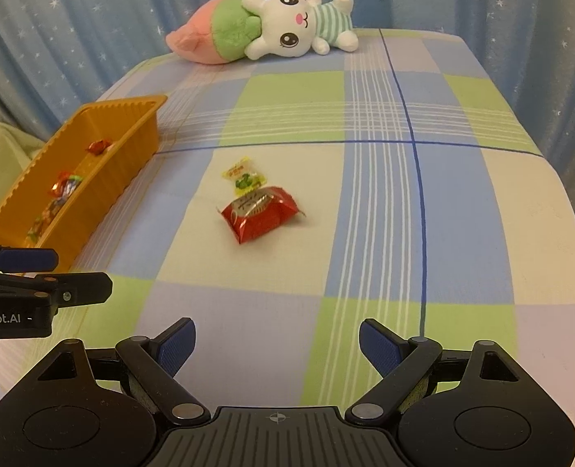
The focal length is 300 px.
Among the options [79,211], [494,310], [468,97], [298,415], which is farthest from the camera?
[468,97]

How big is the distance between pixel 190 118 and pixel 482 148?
1.226 ft

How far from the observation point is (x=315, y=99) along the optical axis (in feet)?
1.204

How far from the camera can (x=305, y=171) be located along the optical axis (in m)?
0.292

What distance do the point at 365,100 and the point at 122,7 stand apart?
74.9cm

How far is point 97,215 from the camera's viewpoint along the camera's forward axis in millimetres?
304

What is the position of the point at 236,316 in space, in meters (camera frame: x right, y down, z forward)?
(-0.038, 0.061, 0.218)

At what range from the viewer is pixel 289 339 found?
0.201 meters

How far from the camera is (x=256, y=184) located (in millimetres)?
293

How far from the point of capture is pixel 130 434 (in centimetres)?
4.4

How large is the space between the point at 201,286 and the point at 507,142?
0.351 m

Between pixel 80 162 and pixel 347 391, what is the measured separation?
0.489 meters

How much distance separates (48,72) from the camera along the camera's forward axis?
0.773 meters

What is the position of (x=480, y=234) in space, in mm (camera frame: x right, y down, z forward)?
(159, -1, 218)

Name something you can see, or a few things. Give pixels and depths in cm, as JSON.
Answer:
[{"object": "red crinkled foil snack packet", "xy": [260, 212], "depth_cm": 23.9}]

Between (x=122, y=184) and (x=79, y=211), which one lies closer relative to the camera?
(x=79, y=211)

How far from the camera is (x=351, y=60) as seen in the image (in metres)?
0.426

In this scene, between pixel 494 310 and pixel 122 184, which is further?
pixel 122 184
